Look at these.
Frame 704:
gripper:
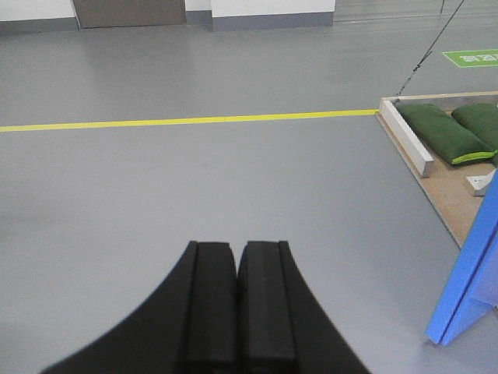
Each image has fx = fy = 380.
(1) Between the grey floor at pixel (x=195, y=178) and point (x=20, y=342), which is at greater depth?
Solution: grey floor at pixel (x=195, y=178)
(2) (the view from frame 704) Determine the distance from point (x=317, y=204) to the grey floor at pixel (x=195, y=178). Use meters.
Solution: 0.51
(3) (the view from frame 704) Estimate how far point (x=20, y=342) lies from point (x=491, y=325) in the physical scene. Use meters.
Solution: 1.26
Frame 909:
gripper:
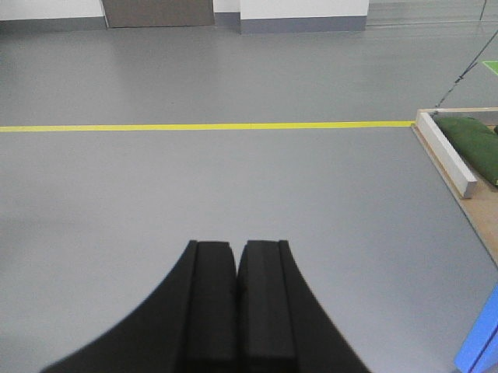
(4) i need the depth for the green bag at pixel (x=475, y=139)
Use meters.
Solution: 1.53
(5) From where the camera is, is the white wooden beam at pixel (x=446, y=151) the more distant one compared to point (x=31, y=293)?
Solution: yes
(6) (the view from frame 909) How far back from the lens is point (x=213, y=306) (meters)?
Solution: 0.11
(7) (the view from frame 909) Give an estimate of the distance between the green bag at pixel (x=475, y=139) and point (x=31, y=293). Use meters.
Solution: 1.67
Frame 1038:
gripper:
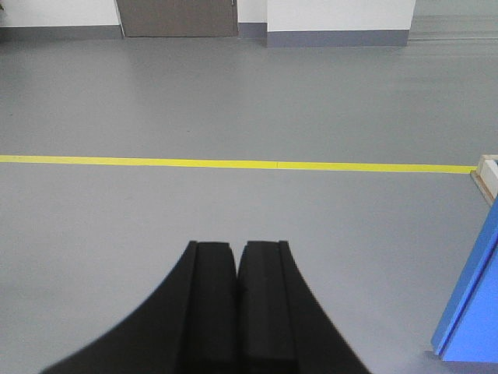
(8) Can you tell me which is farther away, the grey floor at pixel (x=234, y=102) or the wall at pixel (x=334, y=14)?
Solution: wall
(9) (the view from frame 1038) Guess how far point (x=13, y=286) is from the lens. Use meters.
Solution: 1.21
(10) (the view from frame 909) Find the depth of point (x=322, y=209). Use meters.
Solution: 1.40
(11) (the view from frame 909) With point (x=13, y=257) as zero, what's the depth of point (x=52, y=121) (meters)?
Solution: 0.77
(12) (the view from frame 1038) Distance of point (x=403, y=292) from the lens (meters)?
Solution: 1.11
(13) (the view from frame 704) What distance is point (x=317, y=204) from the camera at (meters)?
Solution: 1.43
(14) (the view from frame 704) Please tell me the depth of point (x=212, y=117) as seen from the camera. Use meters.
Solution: 2.00
